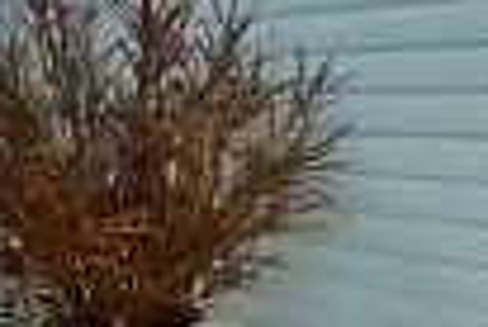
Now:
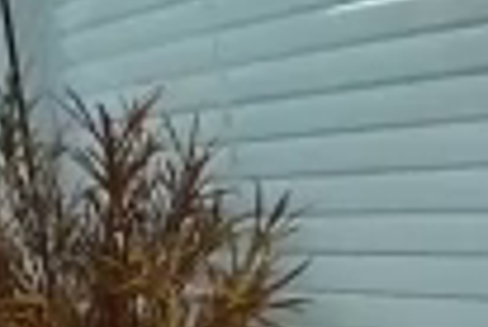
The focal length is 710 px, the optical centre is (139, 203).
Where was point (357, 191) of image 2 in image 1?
[402, 107]
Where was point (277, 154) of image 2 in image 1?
[315, 64]
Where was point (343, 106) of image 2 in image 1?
[386, 18]
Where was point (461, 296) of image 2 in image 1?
out of view
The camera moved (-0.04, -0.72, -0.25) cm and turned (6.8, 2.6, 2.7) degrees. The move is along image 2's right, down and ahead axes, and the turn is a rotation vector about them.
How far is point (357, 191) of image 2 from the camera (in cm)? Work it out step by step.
In image 1: (402, 107)
Lens distortion: too large to triangulate
Depth ≈ 37.3 cm
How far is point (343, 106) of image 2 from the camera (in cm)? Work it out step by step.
In image 1: (386, 18)
Lens distortion: too large to triangulate
Depth ≈ 36.8 cm
